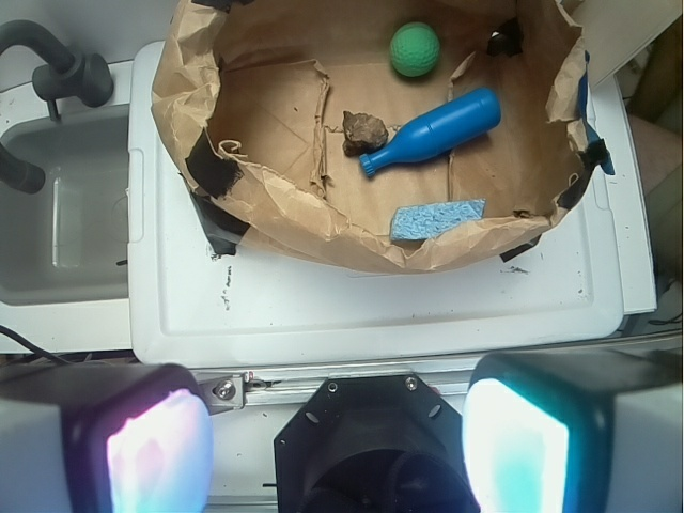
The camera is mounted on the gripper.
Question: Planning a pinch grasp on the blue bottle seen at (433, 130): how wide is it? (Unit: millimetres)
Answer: Approximately 32 mm

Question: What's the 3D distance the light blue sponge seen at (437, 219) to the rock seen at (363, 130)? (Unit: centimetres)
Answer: Approximately 8.7 cm

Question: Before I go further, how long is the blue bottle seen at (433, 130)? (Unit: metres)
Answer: Approximately 0.113 m

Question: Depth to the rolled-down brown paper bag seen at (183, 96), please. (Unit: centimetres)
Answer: Approximately 20.4 cm

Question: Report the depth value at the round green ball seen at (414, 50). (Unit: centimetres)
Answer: Approximately 26.6 cm

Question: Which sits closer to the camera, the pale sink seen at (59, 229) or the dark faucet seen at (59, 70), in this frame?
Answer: The dark faucet

